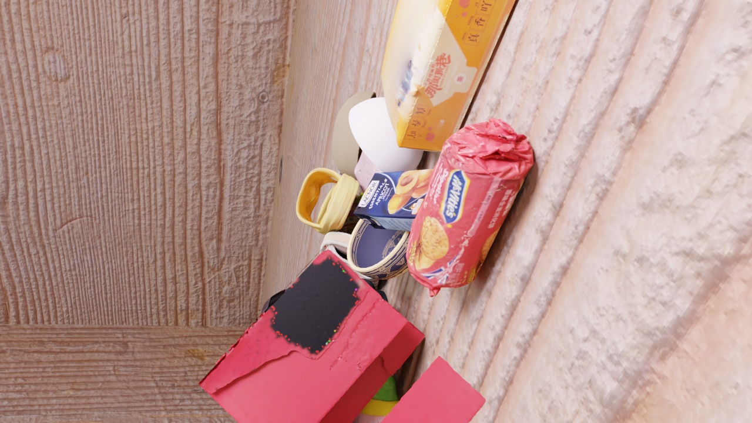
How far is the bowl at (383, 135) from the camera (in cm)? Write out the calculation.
Edges: (358, 103), (408, 170)
True size across the view ≈ 10.6 cm
Apparent size = √((408 − 358)² + (170 − 103)²) = 84 px
Focal length ≈ 540 px
Depth = focal length × true size / apparent size = 540 × 10.6 / 84 = 68.1 cm
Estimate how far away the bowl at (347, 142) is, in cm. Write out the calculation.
Edges: (361, 91), (341, 173)
True size across the view ≈ 14.0 cm
Apparent size = √((361 − 341)² + (173 − 91)²) = 84 px
Depth = focal length × true size / apparent size = 540 × 14.0 / 84 = 90.0 cm
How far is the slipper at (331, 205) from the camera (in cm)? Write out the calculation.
Edges: (345, 174), (320, 233)
True size across the view ≈ 10.3 cm
Apparent size = √((345 − 320)² + (233 − 174)²) = 64 px
Depth = focal length × true size / apparent size = 540 × 10.3 / 64 = 86.9 cm
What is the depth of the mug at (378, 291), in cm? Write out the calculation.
Edges: (374, 284), (327, 343)
True size across the view ≈ 11.5 cm
Apparent size = √((374 − 327)² + (343 − 284)²) = 75 px
Depth = focal length × true size / apparent size = 540 × 11.5 / 75 = 82.8 cm
